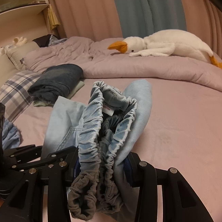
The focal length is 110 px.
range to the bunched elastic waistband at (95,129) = 3 in
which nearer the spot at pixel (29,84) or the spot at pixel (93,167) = the spot at pixel (93,167)
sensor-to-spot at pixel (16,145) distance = 9 in
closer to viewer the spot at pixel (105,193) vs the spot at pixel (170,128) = the spot at pixel (105,193)
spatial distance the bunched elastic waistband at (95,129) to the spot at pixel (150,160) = 6 in
